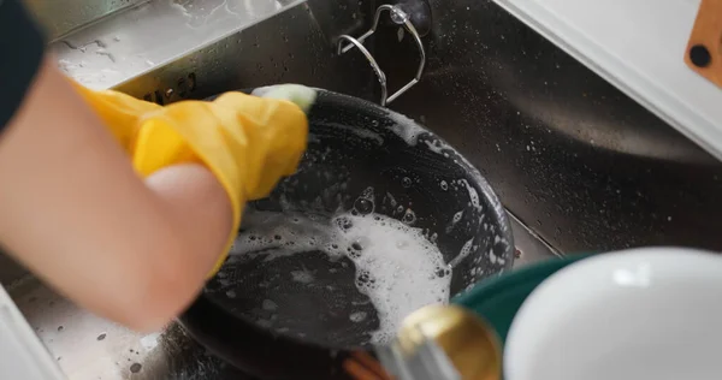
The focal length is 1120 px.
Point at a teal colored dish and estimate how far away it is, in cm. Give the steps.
Pixel: (509, 292)
Opposite edges: (474, 312), (587, 254)
Apparent size = √((587 - 474)² + (312 - 254)²) = 127 px
Actual size ≈ 9.5 cm
Distance from the camera = focal length × actual size / apparent size = 1120 × 9.5 / 127 = 83.8 cm
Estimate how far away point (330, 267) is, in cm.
110.4
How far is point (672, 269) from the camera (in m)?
0.78
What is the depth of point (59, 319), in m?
1.04
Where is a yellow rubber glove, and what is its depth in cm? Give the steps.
Pixel: (214, 138)
Opposite edges: (75, 85), (303, 148)
Apparent size = √((303 - 75)² + (148 - 85)²) = 237 px
Actual size ≈ 20.5 cm
Distance from the camera = focal length × actual size / apparent size = 1120 × 20.5 / 237 = 96.9 cm
